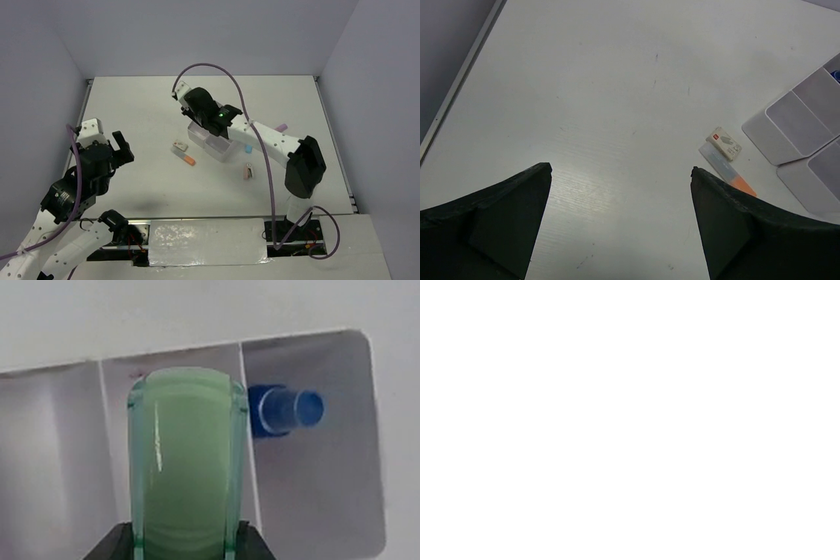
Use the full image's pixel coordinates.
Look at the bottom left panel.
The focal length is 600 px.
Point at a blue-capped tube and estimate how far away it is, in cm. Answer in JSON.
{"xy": [284, 410], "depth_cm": 23.1}
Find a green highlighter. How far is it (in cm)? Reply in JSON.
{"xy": [184, 466], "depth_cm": 13.2}
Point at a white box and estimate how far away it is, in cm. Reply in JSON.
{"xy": [20, 497], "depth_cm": 30.4}
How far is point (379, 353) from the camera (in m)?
0.409
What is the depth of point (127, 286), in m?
0.327
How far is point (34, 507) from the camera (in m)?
0.307
